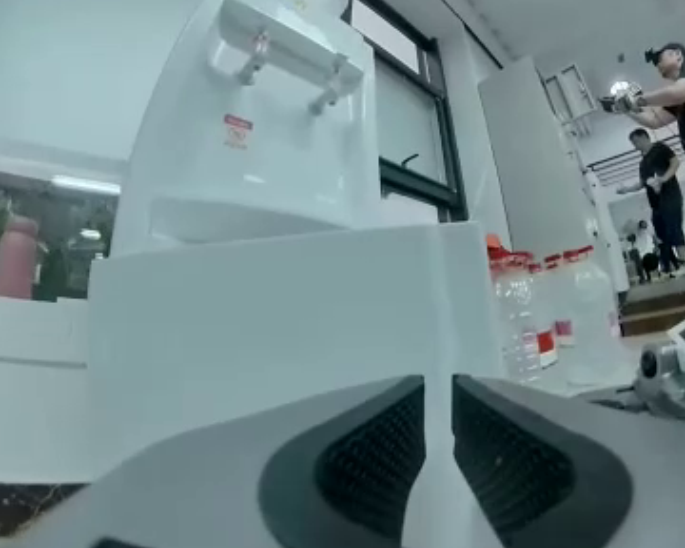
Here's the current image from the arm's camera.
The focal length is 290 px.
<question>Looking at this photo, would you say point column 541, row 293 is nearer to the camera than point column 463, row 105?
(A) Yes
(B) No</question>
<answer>A</answer>
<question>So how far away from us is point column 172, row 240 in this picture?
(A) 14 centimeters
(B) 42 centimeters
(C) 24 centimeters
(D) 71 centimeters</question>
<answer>C</answer>
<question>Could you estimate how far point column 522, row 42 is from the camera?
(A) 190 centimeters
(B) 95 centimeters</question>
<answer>A</answer>
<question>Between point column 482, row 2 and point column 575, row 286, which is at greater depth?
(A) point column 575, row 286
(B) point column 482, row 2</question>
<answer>B</answer>
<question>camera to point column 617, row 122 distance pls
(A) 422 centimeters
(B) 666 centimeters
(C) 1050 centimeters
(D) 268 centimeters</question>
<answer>A</answer>
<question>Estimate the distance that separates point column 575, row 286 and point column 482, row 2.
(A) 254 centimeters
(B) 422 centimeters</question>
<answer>A</answer>
